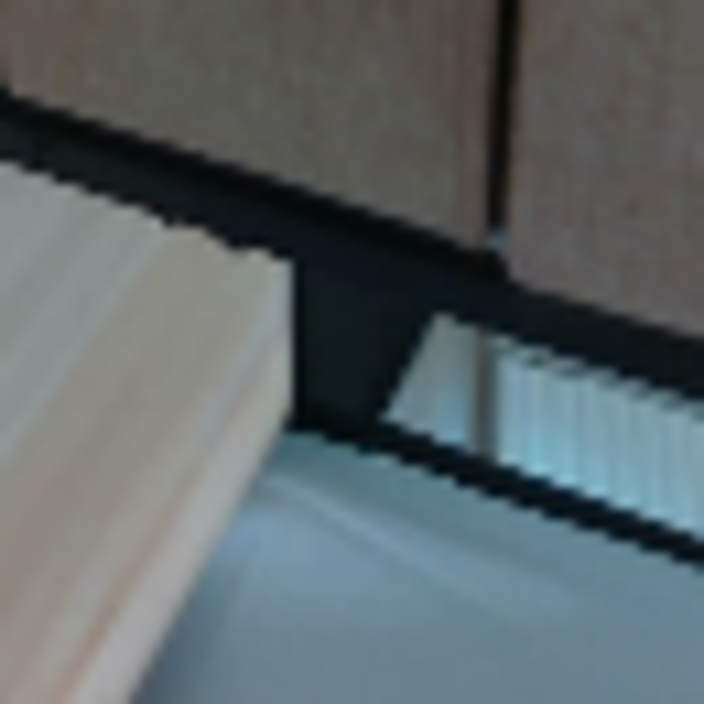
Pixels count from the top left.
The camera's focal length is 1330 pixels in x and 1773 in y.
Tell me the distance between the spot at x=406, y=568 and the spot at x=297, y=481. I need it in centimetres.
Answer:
8.7 centimetres
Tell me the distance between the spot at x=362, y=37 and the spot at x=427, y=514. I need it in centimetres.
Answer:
46.1 centimetres
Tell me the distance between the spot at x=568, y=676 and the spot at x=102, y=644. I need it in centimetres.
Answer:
26.5 centimetres
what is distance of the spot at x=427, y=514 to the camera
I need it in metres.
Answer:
0.849 metres
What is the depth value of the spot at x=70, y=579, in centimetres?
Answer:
68.0 centimetres
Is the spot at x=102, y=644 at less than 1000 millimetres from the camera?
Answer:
yes
